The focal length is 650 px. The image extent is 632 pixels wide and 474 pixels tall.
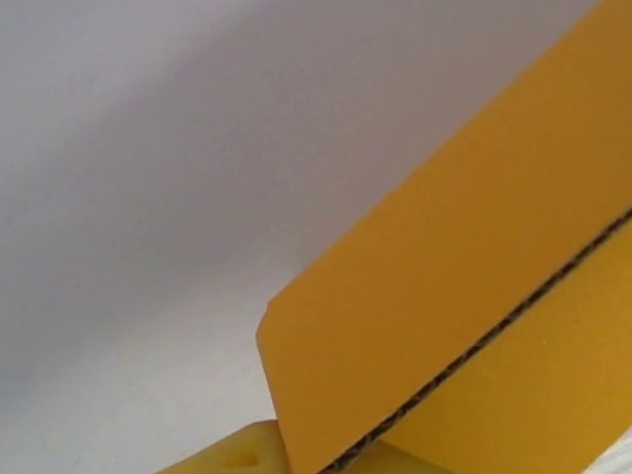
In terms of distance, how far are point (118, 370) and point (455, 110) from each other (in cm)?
13.5

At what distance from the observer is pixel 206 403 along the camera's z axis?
20.6 cm

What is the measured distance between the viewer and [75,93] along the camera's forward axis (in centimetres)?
20.5

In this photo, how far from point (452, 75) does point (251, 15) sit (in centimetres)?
6.6

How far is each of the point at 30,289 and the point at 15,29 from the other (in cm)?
8.5

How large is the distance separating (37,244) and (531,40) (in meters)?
0.170

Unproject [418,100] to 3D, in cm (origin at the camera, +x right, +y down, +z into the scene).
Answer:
(3.2, -4.3, 20.6)

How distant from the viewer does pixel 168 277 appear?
0.206 metres

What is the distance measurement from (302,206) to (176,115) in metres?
0.050

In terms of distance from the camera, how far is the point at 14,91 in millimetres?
204

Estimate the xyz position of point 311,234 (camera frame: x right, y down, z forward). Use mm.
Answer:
(-2, -1, 206)

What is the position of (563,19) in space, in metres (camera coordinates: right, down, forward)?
(0.077, -0.068, 0.206)

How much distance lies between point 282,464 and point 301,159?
0.138 m

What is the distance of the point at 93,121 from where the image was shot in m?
0.205

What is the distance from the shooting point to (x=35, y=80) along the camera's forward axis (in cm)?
20.4

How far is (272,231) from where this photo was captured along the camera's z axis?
0.206 meters

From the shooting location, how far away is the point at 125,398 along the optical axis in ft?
0.674

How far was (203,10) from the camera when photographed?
205 millimetres
